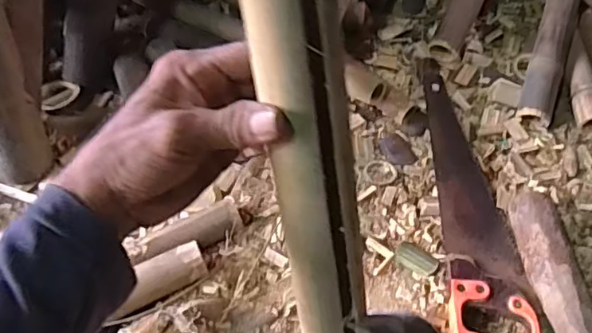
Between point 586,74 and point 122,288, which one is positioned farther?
point 586,74

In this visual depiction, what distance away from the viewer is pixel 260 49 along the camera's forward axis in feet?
1.029

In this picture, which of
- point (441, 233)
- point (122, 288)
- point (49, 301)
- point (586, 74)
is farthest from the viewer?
point (586, 74)

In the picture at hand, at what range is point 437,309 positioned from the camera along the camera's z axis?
74.0 cm

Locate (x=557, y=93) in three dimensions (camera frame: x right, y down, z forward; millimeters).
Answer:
(448, -125, 910)

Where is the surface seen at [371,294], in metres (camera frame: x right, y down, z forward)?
(0.106, 0.175, 0.777)

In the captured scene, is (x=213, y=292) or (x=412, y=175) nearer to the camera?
(x=213, y=292)

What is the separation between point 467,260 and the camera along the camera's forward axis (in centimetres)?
75.4

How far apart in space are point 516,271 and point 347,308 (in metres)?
0.421

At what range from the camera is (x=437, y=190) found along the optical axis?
84.6 cm

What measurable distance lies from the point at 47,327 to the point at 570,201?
0.721 m

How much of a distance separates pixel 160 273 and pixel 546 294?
49.1 cm

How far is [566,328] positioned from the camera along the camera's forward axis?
0.654 m

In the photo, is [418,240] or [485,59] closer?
[418,240]

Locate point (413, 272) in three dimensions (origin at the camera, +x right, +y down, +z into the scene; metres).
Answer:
(0.165, 0.148, 0.778)

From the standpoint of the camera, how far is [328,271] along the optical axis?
15.60 inches

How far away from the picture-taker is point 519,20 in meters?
1.076

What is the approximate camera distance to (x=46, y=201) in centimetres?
33.2

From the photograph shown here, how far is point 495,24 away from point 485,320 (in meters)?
0.616

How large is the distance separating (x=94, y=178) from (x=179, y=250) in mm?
437

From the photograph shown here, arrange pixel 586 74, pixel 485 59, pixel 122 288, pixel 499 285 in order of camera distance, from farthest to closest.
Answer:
pixel 485 59
pixel 586 74
pixel 499 285
pixel 122 288

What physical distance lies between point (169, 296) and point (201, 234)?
3.44 inches

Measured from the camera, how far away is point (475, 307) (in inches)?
28.30
